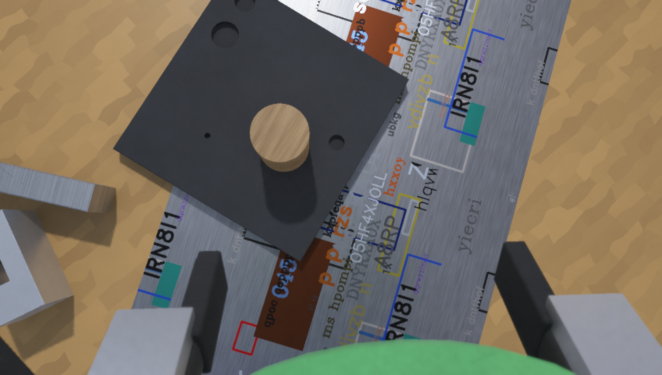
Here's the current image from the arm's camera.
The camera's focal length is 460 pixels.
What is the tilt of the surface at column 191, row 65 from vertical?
90 deg
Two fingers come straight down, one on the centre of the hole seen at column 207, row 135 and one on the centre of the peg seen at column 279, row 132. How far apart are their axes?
54 mm
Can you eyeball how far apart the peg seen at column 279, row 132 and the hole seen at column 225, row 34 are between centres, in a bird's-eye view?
92 mm
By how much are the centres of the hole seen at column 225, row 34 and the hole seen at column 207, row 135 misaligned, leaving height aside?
74 mm
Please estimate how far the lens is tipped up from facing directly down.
5 deg
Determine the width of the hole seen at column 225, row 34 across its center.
20 mm
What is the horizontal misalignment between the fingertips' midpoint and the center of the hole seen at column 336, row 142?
69 mm
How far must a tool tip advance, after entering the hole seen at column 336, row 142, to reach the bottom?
4 mm
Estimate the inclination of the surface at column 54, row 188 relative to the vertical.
90 deg
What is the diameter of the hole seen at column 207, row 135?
4 mm
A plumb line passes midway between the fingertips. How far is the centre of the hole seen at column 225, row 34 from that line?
165 mm
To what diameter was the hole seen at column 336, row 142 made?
11 mm
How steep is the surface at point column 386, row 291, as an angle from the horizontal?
0 deg
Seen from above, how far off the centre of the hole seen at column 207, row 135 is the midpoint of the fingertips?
112 mm
